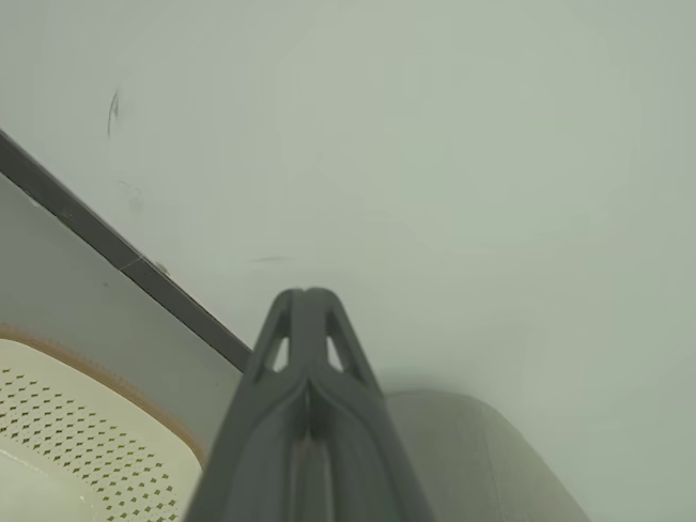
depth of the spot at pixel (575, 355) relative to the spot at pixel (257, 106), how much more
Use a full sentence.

The depth of the spot at pixel (575, 355) minus the depth of the spot at pixel (257, 106) comes out to 23.7 centimetres.

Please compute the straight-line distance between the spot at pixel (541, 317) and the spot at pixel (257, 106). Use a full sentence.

The spot at pixel (257, 106) lies at a distance from the spot at pixel (541, 317) of about 44.9 centimetres.

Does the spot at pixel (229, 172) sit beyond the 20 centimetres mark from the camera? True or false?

True

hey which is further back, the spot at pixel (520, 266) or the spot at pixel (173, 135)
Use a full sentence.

Between the spot at pixel (520, 266) and the spot at pixel (173, 135), the more distant from the lens is the spot at pixel (520, 266).

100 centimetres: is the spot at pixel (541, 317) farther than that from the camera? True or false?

False

